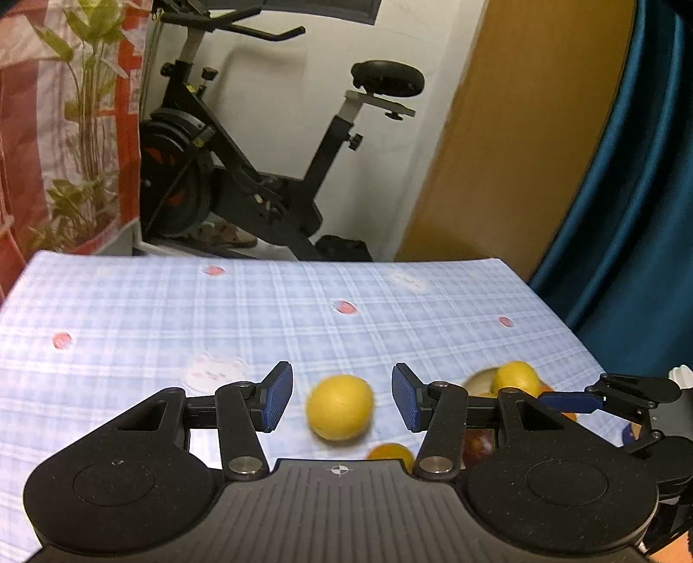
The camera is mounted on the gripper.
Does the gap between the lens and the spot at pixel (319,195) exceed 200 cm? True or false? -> False
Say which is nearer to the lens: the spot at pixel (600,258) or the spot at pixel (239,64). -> The spot at pixel (600,258)
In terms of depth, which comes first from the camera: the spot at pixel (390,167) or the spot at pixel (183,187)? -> The spot at pixel (183,187)
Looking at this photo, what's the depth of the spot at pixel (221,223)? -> 117.2 cm
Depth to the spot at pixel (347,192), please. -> 124.3 cm
